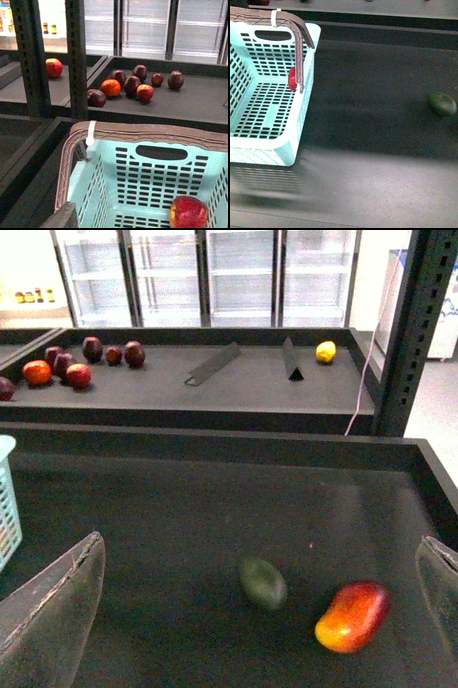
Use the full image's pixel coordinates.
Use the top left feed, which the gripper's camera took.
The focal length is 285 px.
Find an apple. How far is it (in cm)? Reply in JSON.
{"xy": [189, 214], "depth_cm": 56.8}
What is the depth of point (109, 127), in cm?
37.9
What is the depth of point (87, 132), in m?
0.379
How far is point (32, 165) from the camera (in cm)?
73.4
